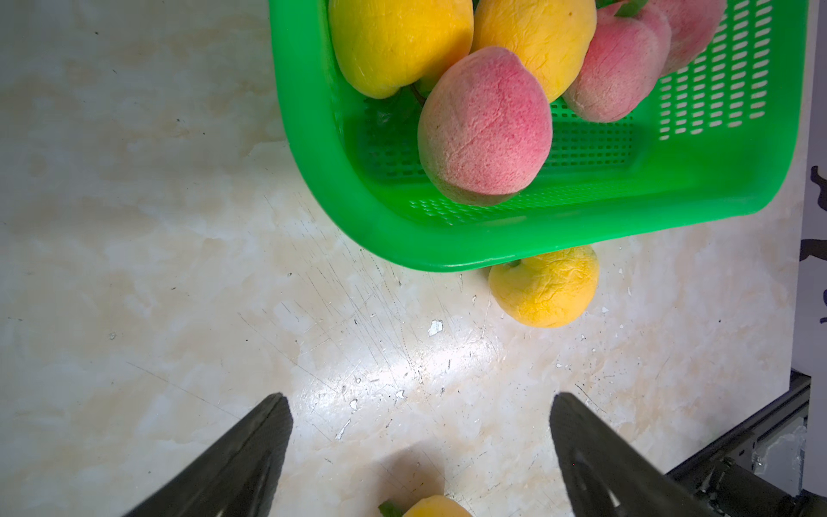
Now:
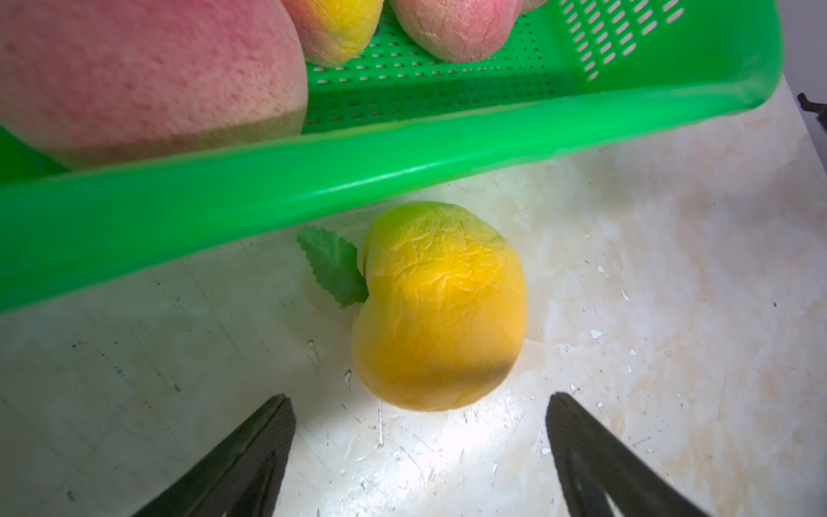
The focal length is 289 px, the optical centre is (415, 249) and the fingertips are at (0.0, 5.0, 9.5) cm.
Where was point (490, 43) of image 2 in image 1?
[612, 120]
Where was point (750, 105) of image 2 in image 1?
[747, 212]
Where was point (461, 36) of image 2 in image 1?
[599, 114]
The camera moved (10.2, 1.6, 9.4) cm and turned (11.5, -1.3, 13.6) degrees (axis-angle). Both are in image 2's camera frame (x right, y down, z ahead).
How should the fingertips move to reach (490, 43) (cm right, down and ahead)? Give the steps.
Same point in image 1: (612, 120)
Lens distortion: small
With the camera's turn undone = (612, 120) rotated by (-11.5, 1.3, -13.6) degrees = (578, 143)
Disparity in y = 143 - 43 = 100 px
Pixels from centre = 143 - 249 = -106 px
Depth = (focal length × move down - pixels from centre × move ahead) / disparity = (289 × 1.6 - (-106) × 9.4) / 100 = (462.4 - (-996.4)) / 100 = 1458.8 / 100 = 14.6 cm
Right of the camera ≈ 3.8 cm
Down from the camera ≈ -9.8 cm
Offset = (right, down, depth) - fingertips = (3.8, -9.8, 14.6) - (0.0, 5.0, 9.5) = (3.8, -14.8, 5.1) cm
Would the fingertips close on that exact spot? no
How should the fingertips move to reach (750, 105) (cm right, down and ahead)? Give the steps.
Same point in image 1: (747, 212)
Lens distortion: small, but non-square pixels can throw off triangulation
Depth by eye ≈ 12.0 cm
Right of the camera ≈ 13.9 cm
Down from the camera ≈ -5.6 cm
Offset = (right, down, depth) - fingertips = (13.9, -5.6, 12.0) - (0.0, 5.0, 9.5) = (13.9, -10.6, 2.5) cm
Would the fingertips close on that exact spot? no
